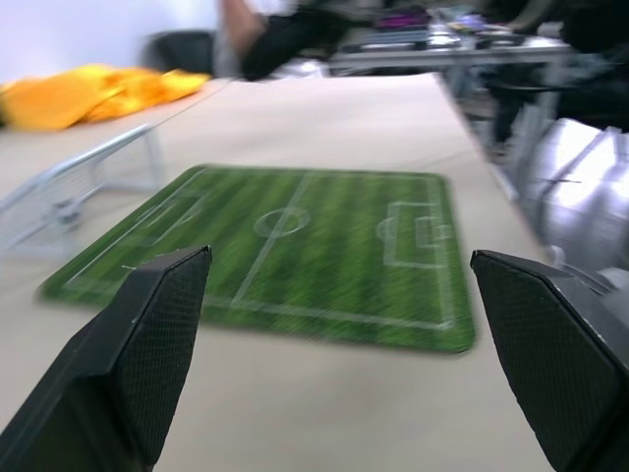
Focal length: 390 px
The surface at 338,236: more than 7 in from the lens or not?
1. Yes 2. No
1
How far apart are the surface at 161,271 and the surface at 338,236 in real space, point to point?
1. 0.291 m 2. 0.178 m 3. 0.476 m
2
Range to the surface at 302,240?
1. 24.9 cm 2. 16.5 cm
1
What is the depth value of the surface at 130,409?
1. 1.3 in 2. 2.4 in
2
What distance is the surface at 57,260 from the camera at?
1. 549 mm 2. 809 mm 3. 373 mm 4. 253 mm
4
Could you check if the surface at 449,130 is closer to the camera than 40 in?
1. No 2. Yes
2
